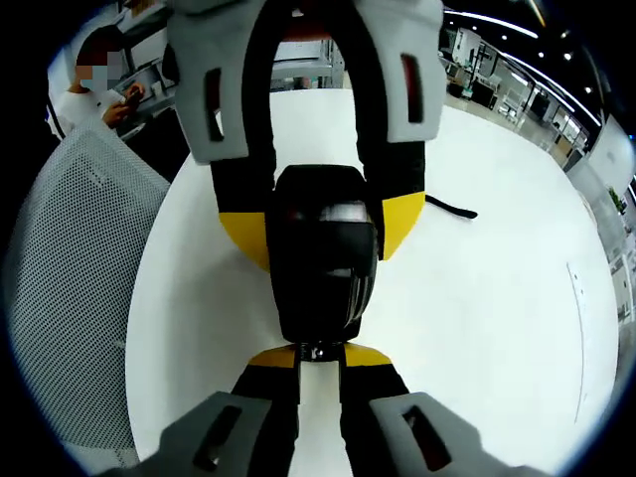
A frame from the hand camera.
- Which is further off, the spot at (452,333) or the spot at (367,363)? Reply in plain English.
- Farther: the spot at (452,333)
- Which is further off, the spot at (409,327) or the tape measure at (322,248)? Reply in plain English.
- Farther: the spot at (409,327)
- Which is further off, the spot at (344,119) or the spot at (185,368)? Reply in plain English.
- Farther: the spot at (344,119)
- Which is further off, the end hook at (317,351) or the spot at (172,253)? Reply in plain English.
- Farther: the spot at (172,253)
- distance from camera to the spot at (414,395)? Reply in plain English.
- Estimated at 5.4 cm.
